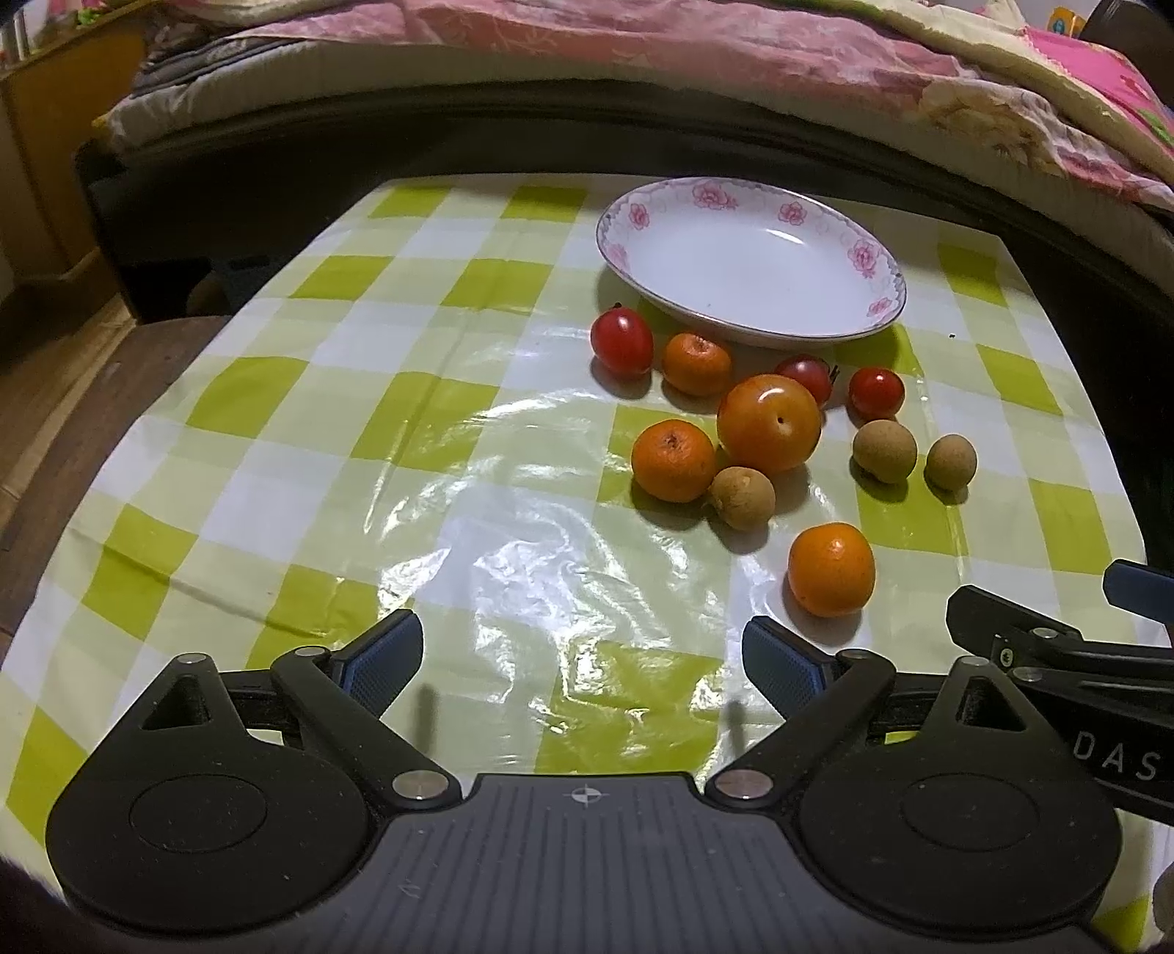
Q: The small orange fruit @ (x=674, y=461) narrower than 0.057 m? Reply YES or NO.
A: YES
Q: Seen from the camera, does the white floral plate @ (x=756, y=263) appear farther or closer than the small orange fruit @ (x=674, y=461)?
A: farther
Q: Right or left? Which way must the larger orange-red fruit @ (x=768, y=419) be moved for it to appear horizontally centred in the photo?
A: left
